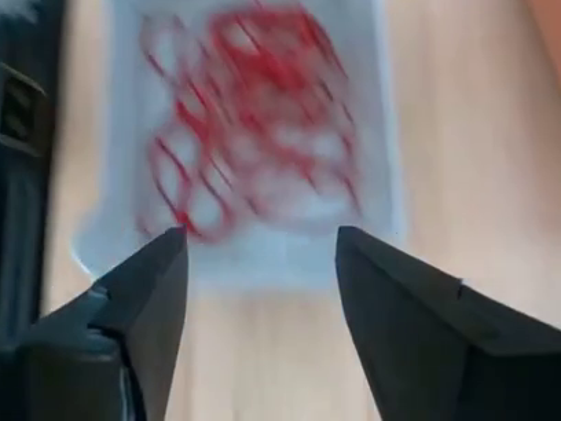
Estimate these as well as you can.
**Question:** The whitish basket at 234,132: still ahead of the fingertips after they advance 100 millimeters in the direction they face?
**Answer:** Yes.

